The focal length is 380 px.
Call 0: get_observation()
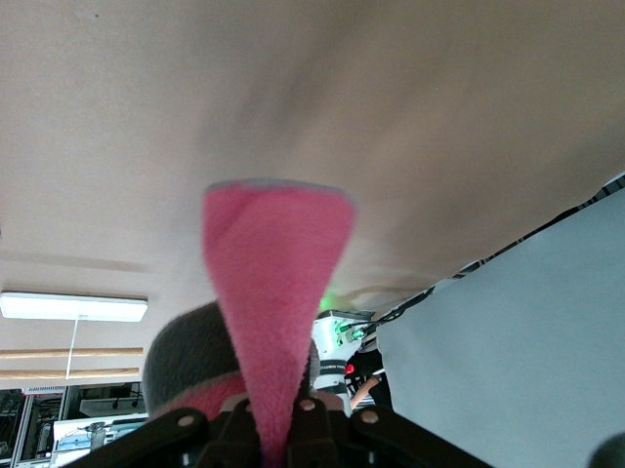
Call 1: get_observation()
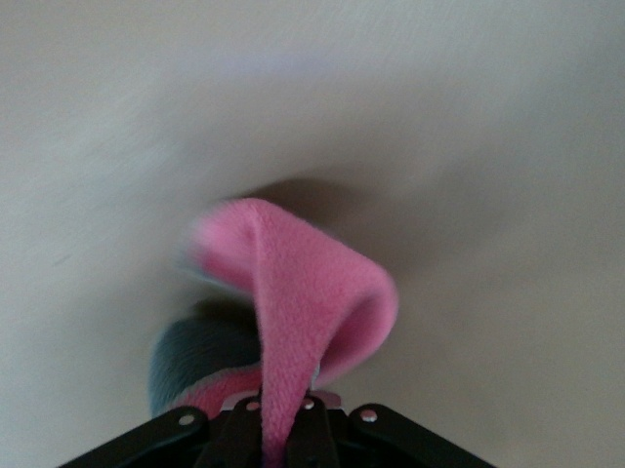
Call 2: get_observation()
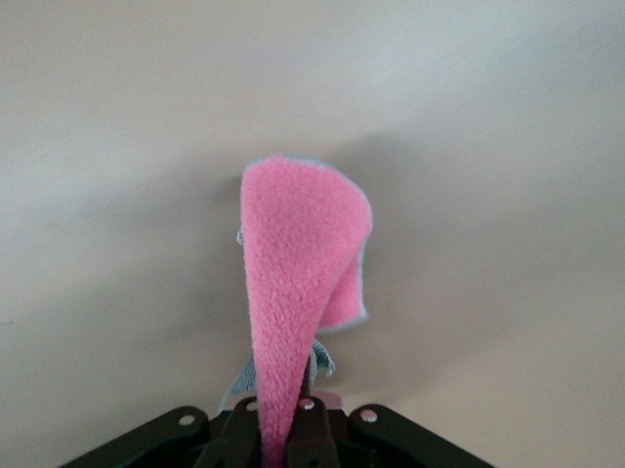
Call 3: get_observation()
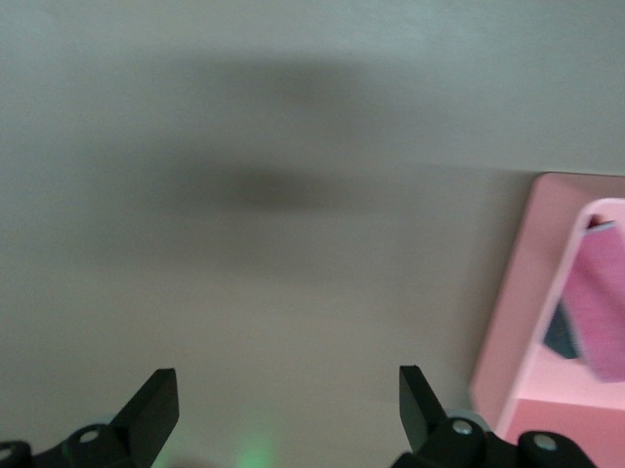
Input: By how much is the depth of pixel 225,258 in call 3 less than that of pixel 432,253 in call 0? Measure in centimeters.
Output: 32.6 cm
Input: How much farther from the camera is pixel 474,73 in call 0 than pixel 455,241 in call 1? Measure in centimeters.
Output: 22.4 cm
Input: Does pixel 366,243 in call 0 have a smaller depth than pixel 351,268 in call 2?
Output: nope
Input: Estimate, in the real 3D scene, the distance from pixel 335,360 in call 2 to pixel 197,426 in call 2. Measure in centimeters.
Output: 15.4 cm
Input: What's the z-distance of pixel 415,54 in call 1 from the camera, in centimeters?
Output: 13.7 cm
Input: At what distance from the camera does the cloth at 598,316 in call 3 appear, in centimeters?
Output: 36.8 cm
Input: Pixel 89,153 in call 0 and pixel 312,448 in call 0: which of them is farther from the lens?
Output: pixel 89,153 in call 0
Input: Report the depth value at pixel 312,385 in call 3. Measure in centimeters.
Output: 51.2 cm
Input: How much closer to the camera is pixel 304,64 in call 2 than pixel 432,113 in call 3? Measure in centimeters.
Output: 14.9 cm
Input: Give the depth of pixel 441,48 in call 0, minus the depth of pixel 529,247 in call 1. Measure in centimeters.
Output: 19.6 cm
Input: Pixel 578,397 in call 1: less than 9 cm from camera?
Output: nope
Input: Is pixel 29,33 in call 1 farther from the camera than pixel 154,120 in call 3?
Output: nope
